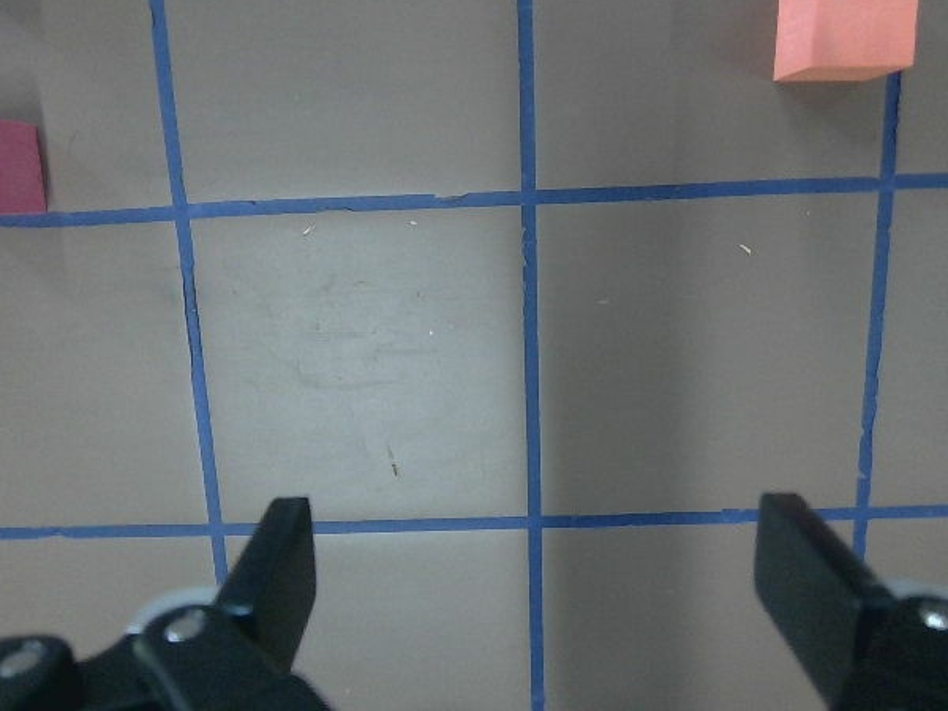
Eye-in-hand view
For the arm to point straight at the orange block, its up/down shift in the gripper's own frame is 151 mm up.
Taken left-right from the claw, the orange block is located 188 mm right.
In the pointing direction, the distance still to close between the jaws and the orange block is 300 mm.
